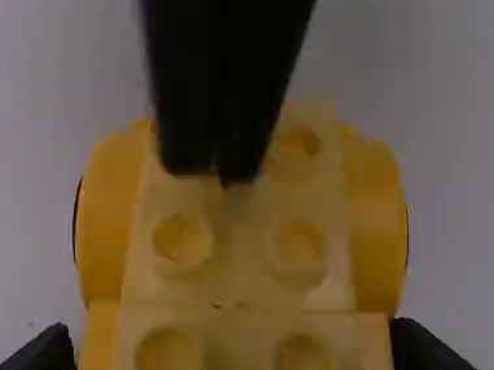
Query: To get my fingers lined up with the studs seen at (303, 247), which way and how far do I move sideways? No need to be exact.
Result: right 1cm
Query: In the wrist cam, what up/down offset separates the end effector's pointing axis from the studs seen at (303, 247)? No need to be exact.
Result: up 3cm
